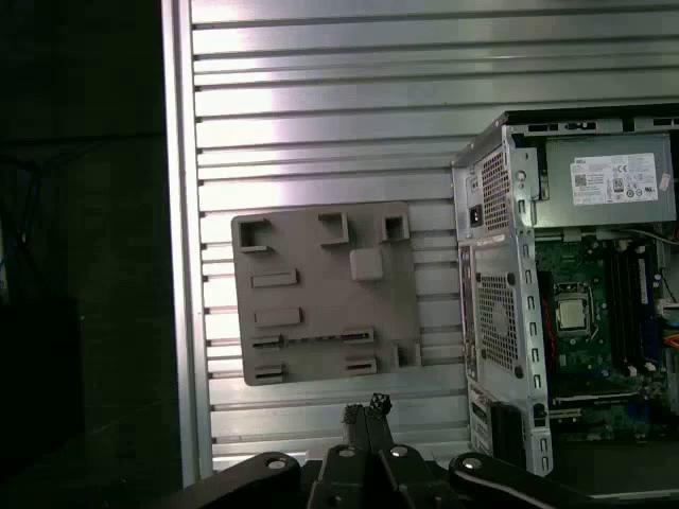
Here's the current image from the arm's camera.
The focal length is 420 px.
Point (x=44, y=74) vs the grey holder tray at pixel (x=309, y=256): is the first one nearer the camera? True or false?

False.

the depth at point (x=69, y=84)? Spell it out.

Forty-six inches.

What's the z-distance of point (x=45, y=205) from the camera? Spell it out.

Forty-six inches.

